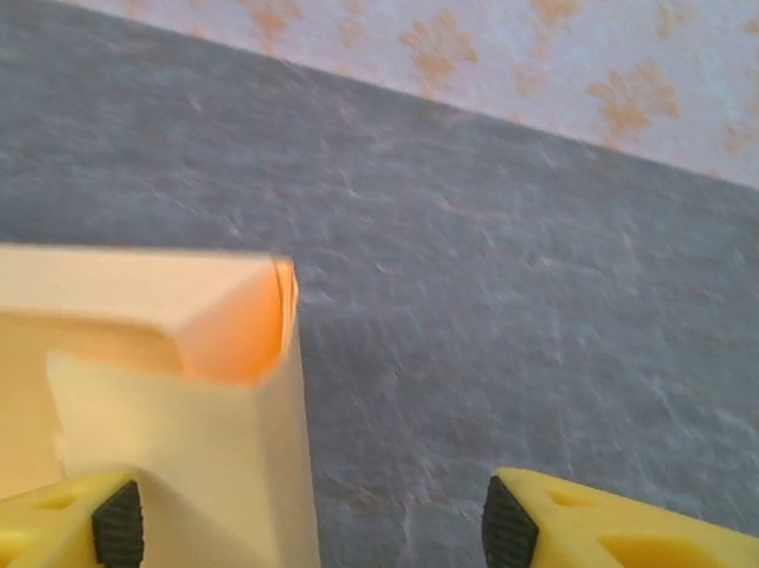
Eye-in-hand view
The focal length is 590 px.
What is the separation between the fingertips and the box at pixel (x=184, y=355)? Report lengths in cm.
3.0 centimeters

